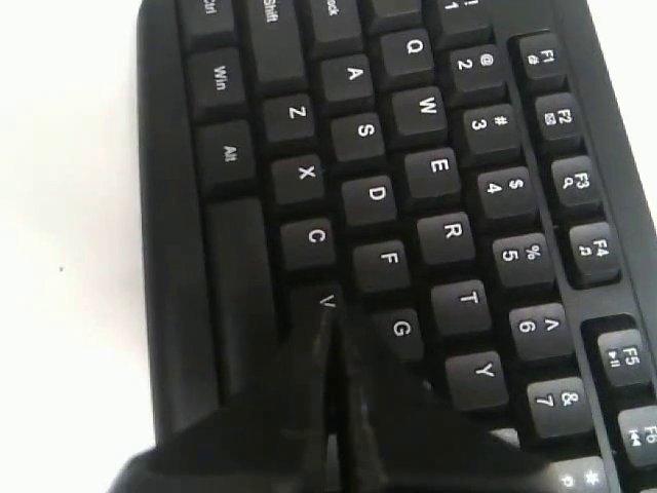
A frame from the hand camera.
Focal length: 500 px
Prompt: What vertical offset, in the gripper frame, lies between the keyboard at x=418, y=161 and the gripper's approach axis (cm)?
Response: up: 4

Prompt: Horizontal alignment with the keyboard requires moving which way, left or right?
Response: right

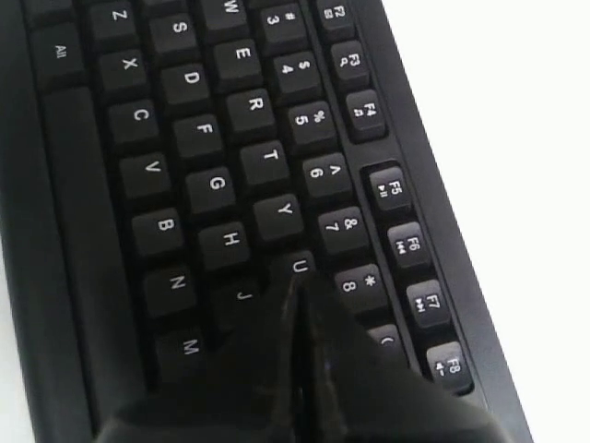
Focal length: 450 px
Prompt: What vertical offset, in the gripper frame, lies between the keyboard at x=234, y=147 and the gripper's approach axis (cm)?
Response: up: 4

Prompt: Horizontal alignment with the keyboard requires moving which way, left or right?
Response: left

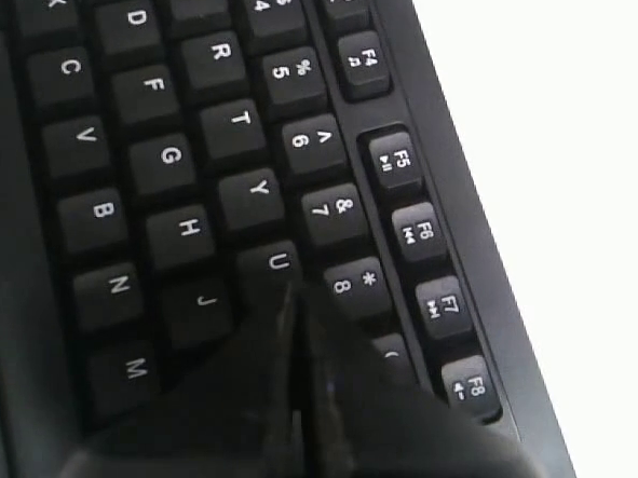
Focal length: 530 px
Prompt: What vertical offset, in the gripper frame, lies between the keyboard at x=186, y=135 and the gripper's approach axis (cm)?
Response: up: 4

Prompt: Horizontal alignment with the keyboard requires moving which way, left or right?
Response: left

